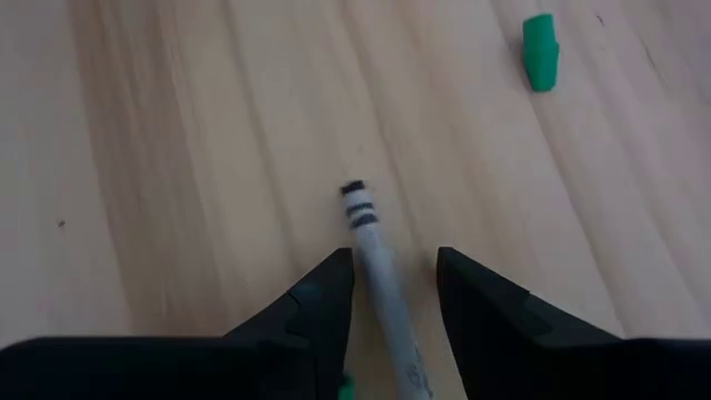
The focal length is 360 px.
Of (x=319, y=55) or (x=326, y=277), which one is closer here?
(x=326, y=277)

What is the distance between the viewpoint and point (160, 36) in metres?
0.12

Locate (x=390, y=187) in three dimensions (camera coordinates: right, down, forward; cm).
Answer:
(0.9, -0.5, 11.4)

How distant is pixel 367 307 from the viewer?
10.6 cm

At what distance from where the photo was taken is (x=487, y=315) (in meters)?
0.07

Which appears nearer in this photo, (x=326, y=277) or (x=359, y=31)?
(x=326, y=277)

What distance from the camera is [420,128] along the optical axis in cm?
11.8

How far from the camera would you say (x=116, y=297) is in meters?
0.10

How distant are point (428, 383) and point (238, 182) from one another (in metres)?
0.08

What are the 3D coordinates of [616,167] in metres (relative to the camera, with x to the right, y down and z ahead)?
(0.088, -0.012, 0.123)

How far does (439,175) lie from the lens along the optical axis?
4.57 inches

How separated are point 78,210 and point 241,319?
0.06 meters

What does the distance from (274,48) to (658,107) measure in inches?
5.43

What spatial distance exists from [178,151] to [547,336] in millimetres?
106

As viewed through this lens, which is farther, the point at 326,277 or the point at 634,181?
the point at 634,181

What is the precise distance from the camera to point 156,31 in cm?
11.6

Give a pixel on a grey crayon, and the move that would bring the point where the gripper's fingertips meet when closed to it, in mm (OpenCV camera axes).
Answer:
(372, 250), offset (-7, -4, -1)

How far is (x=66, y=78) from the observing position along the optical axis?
11.0 centimetres
